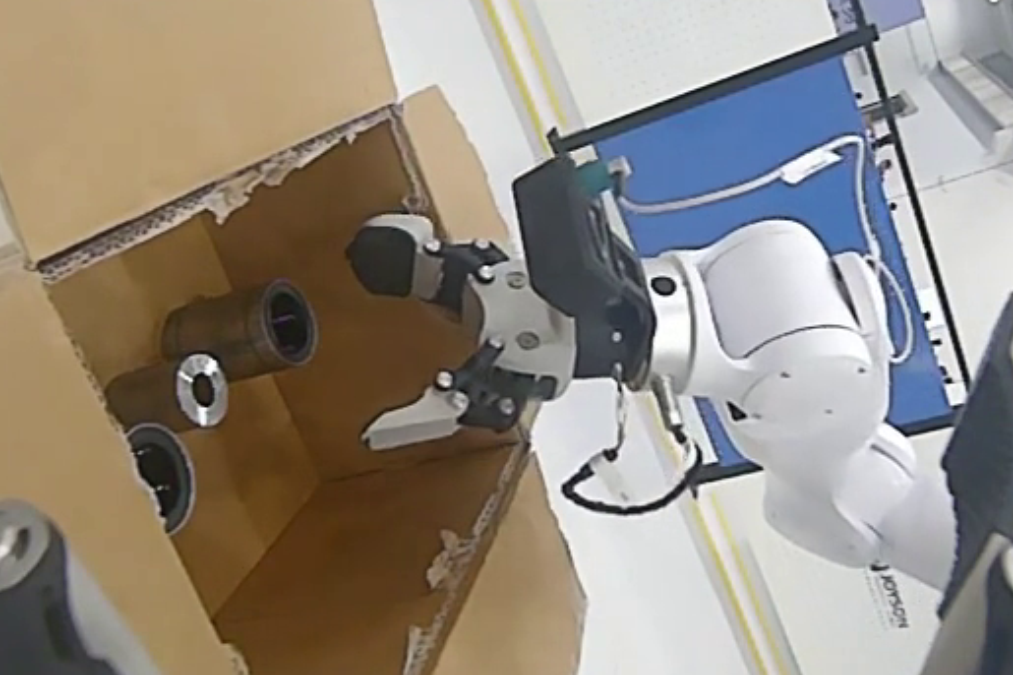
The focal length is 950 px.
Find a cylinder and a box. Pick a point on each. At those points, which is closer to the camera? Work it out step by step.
Cylinder: pixel (260, 329), depth ≈ 51.0 cm
Box: pixel (164, 40), depth ≈ 33.2 cm
Comparison: 33.2 < 51.0
Closer: box
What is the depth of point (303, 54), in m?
0.428
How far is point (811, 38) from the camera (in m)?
2.885
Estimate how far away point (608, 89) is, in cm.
308.9
